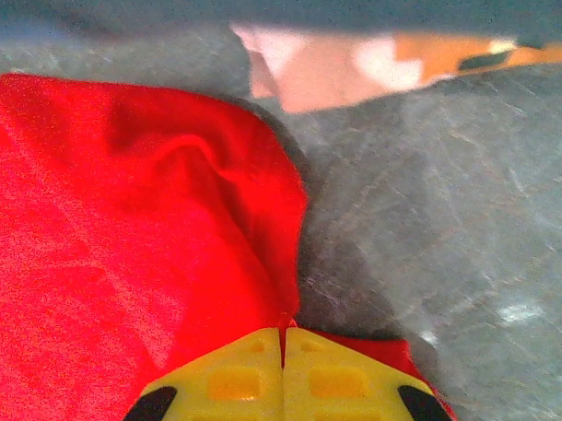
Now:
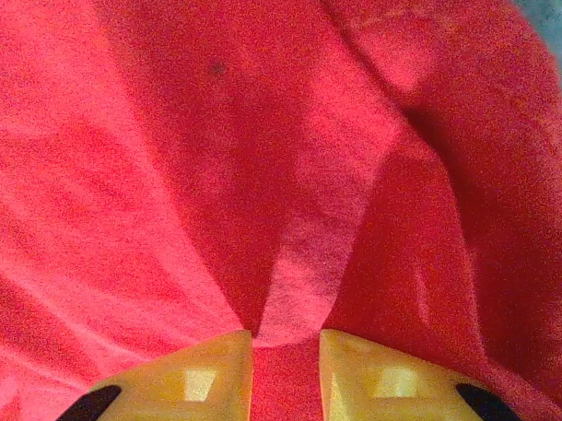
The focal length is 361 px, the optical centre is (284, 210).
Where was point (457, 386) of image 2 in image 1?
on the gripper
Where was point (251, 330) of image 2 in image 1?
on the gripper
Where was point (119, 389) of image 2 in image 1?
on the gripper
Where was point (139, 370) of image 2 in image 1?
on the gripper
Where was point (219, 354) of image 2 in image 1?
on the gripper
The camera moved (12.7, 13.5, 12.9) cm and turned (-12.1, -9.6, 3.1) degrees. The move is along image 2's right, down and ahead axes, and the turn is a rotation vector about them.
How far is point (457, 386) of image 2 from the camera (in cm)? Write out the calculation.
Same point in image 1: it moves with the camera, so can't triangulate
Depth by eye ≈ 6.3 cm
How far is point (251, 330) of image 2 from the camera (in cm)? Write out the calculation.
Same point in image 1: it moves with the camera, so can't triangulate
Depth by eye ≈ 9.6 cm
